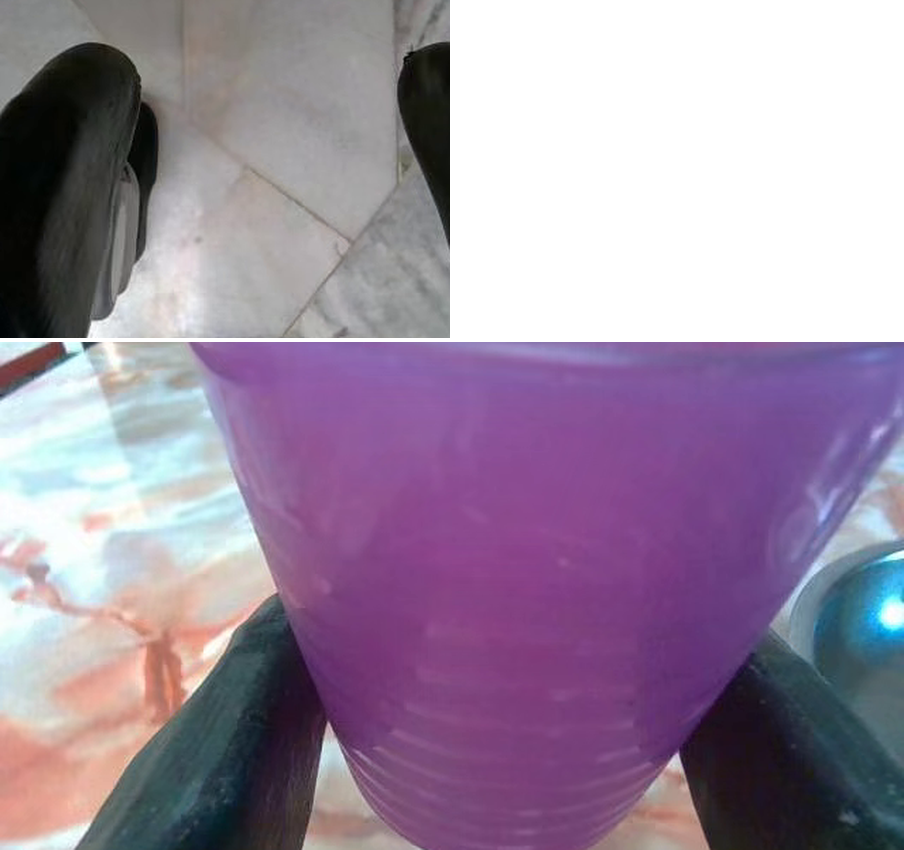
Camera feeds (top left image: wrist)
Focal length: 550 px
### Between point [287, 277] and point [132, 110], which is nearer the lens? Reply in plain English.
In the comparison between point [132, 110] and point [287, 277], the closer to the camera is point [132, 110].

### Please report the distance between the lens and point [150, 163]. Reply in plain English.
The image puts point [150, 163] at a depth of 629mm.

### How far back from the lens is point [389, 283]? Reply in plain English.
Looking through the camera, point [389, 283] is about 668mm away.

### Distance of point [389, 283] relative to point [150, 163]? Reply in plain English.
distance from point [150, 163] to point [389, 283] is roughly 321mm

